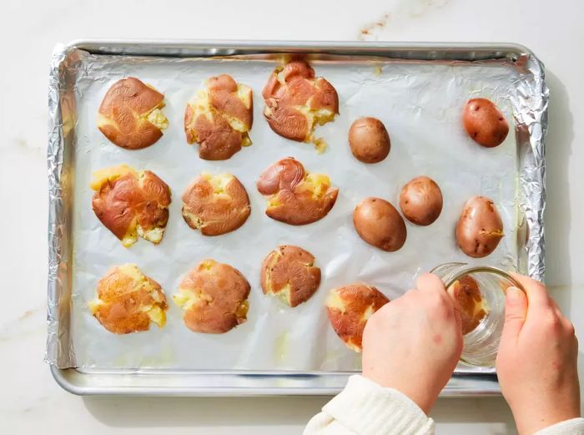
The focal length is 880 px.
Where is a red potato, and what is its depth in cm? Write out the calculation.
Pixel: (353, 311)
Endpoints: (342, 340), (363, 283)
Size in the image = sqrt((363 - 342)^2 + (340 - 283)^2) = 61 px
Actual size: about 5.5 cm
Distance = focal length * actual size / size in the image = 880 * 5.5 / 61 = 79.3 cm
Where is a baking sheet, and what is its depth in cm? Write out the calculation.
Pixel: (275, 383)
Endpoints: (50, 279), (546, 103)
Size in the image = sqrt((546 - 50)^2 + (279 - 103)^2) = 526 px
Actual size: about 48.6 cm
Distance = focal length * actual size / size in the image = 880 * 48.6 / 526 = 81.3 cm
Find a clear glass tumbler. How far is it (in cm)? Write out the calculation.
Pixel: (490, 304)
Endpoints: (476, 266), (488, 366)
Size in the image = sqrt((488 - 476)^2 + (366 - 266)^2) = 101 px
Actual size: about 8.8 cm
Distance = focal length * actual size / size in the image = 880 * 8.8 / 101 = 76.7 cm
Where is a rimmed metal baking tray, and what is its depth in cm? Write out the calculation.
Pixel: (264, 48)
Endpoints: (51, 278), (543, 123)
Size in the image = sqrt((543 - 51)^2 + (278 - 123)^2) = 516 px
Actual size: about 47.3 cm
Distance = focal length * actual size / size in the image = 880 * 47.3 / 516 = 80.7 cm
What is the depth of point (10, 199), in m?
0.822
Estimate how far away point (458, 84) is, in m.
0.830
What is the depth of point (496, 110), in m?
0.821
